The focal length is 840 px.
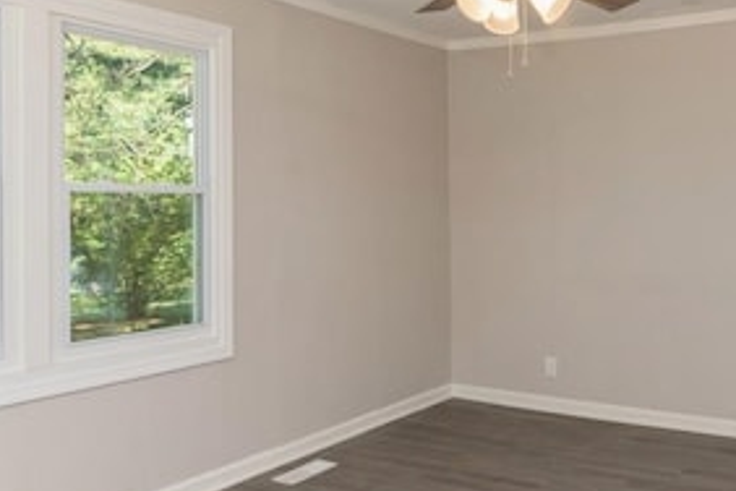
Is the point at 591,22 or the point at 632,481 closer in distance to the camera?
the point at 632,481

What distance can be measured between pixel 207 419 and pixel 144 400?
381 mm

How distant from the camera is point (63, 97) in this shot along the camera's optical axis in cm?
365

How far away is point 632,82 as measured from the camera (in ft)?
16.4

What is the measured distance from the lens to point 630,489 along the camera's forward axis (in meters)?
3.96

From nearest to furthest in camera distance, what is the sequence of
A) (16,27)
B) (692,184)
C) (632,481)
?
(16,27) < (632,481) < (692,184)

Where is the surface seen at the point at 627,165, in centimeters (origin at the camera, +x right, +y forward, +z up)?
(162, 505, 50)

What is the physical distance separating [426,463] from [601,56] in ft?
8.76

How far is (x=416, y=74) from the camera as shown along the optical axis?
18.1 ft

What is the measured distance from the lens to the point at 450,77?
19.1ft

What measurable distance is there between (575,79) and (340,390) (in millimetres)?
2408

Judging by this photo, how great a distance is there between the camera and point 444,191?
19.1 feet

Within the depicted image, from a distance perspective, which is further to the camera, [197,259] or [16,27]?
[197,259]

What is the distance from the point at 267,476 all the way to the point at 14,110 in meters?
2.11

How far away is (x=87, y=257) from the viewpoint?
383cm

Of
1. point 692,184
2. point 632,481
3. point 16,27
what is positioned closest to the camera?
point 16,27

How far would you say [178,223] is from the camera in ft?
13.8

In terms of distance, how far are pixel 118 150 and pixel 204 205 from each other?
0.50 metres

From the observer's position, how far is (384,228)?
531cm

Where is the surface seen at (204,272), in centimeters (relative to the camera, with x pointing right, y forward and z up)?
(-76, 427, -13)

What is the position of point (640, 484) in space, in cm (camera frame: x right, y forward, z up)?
(134, 402, -116)

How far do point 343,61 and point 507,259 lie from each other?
1.75 m

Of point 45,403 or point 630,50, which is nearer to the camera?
point 45,403
